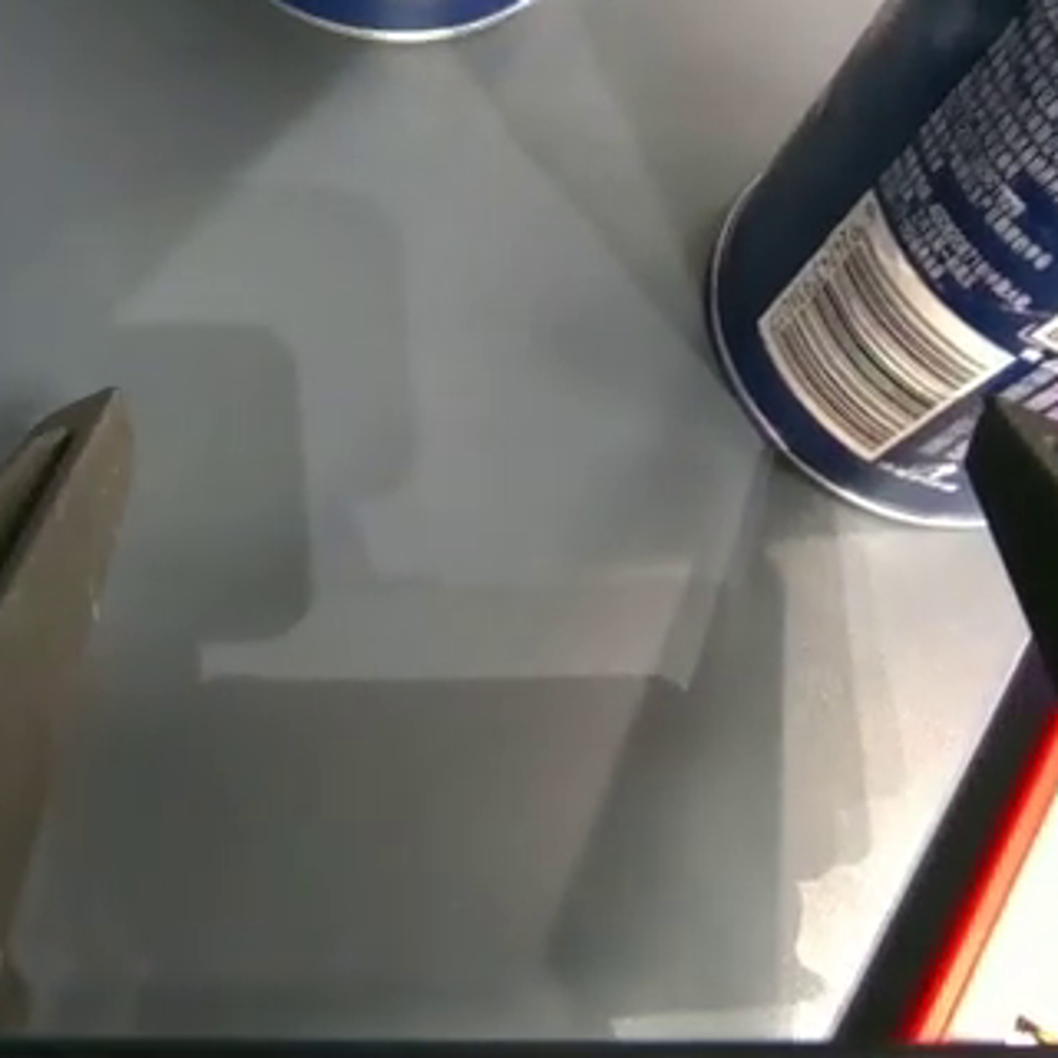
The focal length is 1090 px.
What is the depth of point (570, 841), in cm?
13.6
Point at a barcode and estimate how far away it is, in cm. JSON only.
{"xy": [867, 358], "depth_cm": 13.1}
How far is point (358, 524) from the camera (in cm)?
14.7
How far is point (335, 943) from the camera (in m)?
0.130
